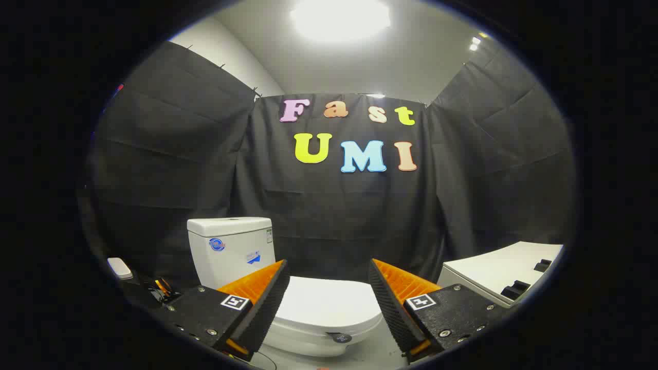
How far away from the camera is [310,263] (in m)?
1.067

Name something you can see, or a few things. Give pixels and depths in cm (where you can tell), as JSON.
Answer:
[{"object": "toilet lid", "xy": [329, 307]}, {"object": "tank", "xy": [231, 249], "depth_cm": 38.9}]

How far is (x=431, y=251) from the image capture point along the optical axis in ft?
3.103

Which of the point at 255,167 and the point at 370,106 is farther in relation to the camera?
the point at 370,106

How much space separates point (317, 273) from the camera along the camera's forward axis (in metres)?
1.048

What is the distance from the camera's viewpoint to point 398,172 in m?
1.187

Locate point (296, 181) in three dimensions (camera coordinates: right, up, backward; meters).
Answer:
(-0.281, 0.088, -1.219)

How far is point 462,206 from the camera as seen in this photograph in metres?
0.807

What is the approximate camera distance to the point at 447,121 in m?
1.010

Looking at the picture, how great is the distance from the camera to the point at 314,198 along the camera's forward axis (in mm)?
1181

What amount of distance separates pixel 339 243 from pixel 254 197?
744 mm

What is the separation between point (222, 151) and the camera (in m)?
1.072

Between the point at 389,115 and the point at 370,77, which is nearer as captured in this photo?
the point at 389,115

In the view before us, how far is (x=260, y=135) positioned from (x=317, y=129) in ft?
1.639

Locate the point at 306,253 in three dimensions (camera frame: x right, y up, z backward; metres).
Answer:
(-0.192, -0.486, -1.086)

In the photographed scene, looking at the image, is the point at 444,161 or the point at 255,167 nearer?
the point at 444,161

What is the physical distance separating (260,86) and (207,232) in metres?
3.153

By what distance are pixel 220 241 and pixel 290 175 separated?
921 millimetres
